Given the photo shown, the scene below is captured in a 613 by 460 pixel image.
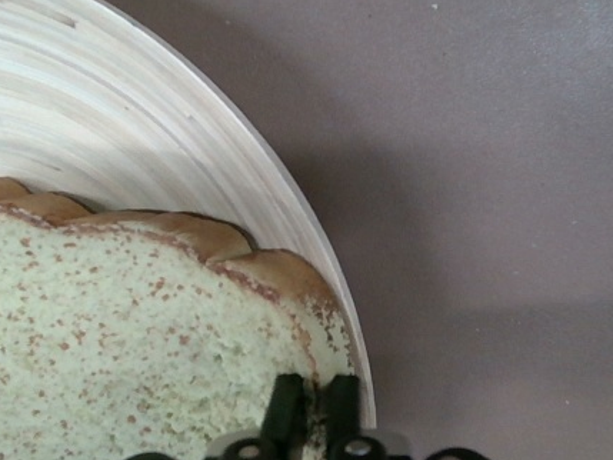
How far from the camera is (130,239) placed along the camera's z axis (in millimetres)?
166

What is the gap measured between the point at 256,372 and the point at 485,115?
11.2cm

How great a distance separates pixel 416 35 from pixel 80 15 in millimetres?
104

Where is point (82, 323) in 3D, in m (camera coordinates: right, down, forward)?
(-0.070, 0.029, 0.181)

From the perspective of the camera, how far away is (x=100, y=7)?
156mm

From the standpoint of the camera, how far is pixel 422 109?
188 millimetres

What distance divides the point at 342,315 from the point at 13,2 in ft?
0.43

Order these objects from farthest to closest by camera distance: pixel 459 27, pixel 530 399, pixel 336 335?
pixel 530 399 > pixel 459 27 > pixel 336 335

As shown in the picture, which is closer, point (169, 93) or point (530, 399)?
point (169, 93)

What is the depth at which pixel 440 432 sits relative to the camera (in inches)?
8.34

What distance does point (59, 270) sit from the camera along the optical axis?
178mm

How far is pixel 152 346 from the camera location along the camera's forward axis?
0.17 m

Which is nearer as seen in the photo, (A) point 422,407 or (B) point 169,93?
(B) point 169,93

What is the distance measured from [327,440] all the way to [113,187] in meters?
0.11

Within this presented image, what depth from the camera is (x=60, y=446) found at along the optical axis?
0.647 ft

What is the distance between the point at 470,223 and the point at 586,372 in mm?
69

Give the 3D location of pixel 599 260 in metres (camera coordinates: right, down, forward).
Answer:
(0.102, 0.011, 0.185)

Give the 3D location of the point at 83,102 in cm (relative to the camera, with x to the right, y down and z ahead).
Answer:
(-6.9, -4.0, 17.7)

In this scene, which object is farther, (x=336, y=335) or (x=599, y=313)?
(x=599, y=313)

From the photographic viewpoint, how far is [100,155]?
18.6 cm

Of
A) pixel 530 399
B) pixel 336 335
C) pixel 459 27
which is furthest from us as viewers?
pixel 530 399

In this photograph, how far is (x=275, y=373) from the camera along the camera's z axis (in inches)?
6.35

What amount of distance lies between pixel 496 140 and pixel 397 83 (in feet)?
0.13
